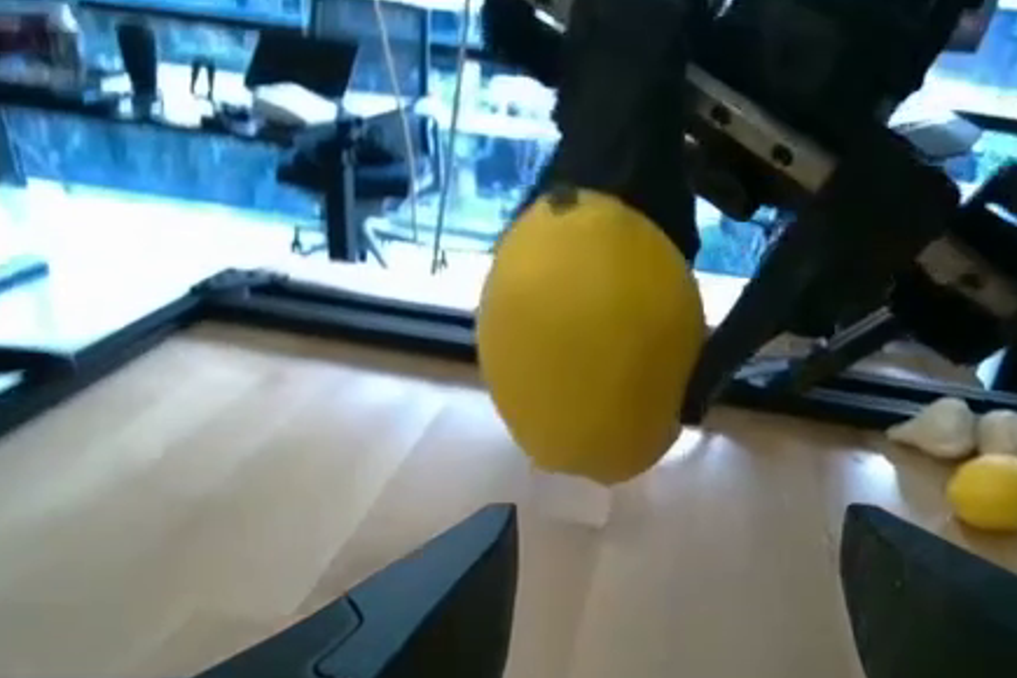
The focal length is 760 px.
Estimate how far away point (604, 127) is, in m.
0.18
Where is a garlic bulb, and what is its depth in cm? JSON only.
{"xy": [941, 431], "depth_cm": 56.8}
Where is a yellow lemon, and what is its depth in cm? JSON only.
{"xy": [592, 307], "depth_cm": 15.6}
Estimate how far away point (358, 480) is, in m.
0.48
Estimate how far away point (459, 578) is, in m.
0.08
